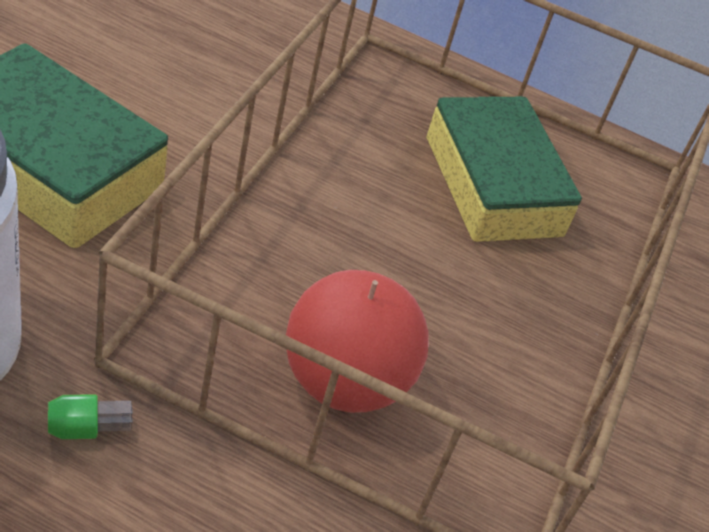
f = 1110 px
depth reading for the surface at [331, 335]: 19.3 inches
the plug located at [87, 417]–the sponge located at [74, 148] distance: 5.9 inches
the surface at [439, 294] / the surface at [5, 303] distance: 9.0 inches
